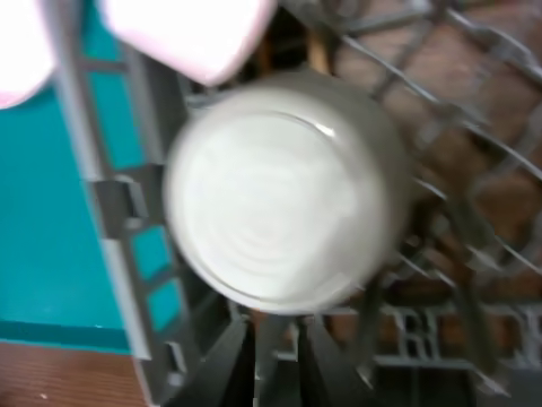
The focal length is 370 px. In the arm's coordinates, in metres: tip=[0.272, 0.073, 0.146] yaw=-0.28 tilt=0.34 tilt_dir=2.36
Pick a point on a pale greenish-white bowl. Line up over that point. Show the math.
Pale greenish-white bowl: at (283, 192)
Going straight down, the gripper lands at: (317, 252)
Gap right in the image ~ -0.016 m
Gap up in the image ~ 0.023 m
Image right, in the arm's axes = (cos(yaw), sin(yaw)) = (cos(-0.28), sin(-0.28)) = (0.961, -0.276)
Image up, in the arm's axes = (-sin(yaw), cos(yaw)) = (0.276, 0.961)
Move = gap right * image right + gap up * image up = -0.016 * (0.961, -0.276) + 0.023 * (0.276, 0.961) = (-0.009, 0.027) m
New position = tip + move = (0.272, 0.073) + (-0.009, 0.027) = (0.263, 0.100) m
Distance to move = sqrt((-0.009)**2 + 0.027**2) = 0.028 m
Lined up already (within 0.02 m)? 0.028 >= 0.02, so no
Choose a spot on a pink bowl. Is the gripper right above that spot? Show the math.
Pink bowl: at (189, 35)
Going straight down, the gripper lands at: (317, 252)
Gap right in the image ~ -0.055 m
Gap up in the image ~ 0.084 m
Image right, in the arm's axes = (cos(yaw), sin(yaw)) = (cos(-0.28), sin(-0.28)) = (0.961, -0.276)
Image up, in the arm's axes = (-sin(yaw), cos(yaw)) = (0.276, 0.961)
Move = gap right * image right + gap up * image up = -0.055 * (0.961, -0.276) + 0.084 * (0.276, 0.961) = (-0.030, 0.096) m
New position = tip + move = (0.272, 0.073) + (-0.030, 0.096) = (0.242, 0.169) m
Distance to move = sqrt((-0.030)**2 + 0.096**2) = 0.101 m
Lined up (within 0.02 m)? 0.101 >= 0.02, so no
